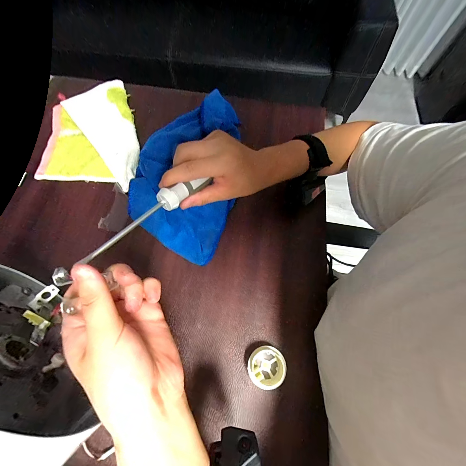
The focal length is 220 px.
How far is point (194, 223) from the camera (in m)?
0.365
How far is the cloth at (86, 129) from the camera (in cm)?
42.4
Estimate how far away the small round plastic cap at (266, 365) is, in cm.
29.0
